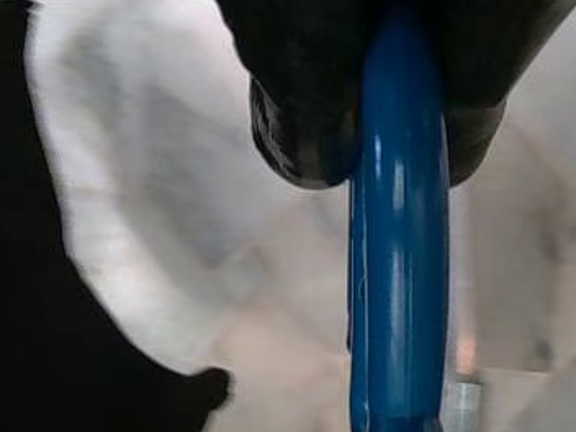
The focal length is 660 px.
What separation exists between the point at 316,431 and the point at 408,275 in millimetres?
756

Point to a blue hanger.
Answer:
(396, 349)

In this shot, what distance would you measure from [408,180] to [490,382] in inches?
26.39

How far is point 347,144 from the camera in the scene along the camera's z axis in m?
0.081

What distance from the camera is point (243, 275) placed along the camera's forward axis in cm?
74.5

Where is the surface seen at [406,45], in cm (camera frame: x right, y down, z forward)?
(1.2, -1.7, 6.6)

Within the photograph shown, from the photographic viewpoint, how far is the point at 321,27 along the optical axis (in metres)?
0.063

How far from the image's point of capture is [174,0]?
695mm

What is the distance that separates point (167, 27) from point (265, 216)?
0.734ft

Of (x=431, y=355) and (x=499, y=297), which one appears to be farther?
(x=499, y=297)

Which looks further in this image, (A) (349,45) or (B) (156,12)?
(B) (156,12)

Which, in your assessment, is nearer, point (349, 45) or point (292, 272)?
point (349, 45)

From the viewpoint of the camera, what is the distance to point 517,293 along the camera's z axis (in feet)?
2.168

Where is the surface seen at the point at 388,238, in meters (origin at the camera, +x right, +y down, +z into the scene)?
(0.011, 0.002, 0.070)

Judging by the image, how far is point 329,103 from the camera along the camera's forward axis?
0.073 meters

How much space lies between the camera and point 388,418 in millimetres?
73

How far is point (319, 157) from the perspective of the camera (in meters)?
0.084

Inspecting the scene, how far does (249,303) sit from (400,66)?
27.40 inches
